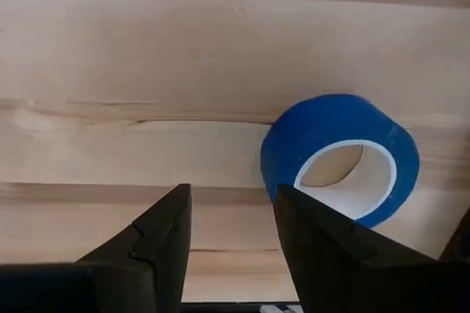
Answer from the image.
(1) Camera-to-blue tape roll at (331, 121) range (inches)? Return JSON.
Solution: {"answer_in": 4.8}
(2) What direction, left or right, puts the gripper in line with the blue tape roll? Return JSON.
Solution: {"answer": "right"}
